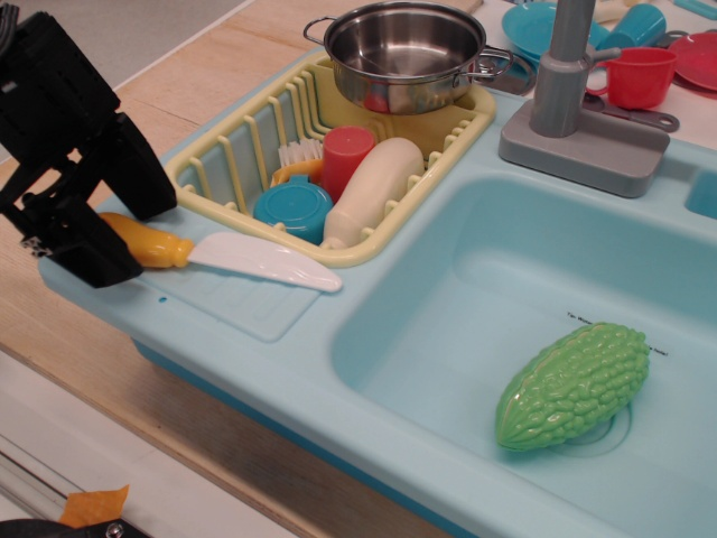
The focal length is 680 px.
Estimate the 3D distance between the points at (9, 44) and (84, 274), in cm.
10.3
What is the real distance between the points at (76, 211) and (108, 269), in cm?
3.7
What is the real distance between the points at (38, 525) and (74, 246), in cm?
11.8
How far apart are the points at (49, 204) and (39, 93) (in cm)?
4.5
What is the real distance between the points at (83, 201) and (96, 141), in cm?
5.4
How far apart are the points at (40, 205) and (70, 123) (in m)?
0.04
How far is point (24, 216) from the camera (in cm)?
27.8
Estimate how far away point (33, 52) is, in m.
0.27
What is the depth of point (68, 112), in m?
0.28
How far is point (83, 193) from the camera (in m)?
0.31
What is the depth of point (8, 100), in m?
0.28
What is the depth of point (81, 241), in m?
0.29
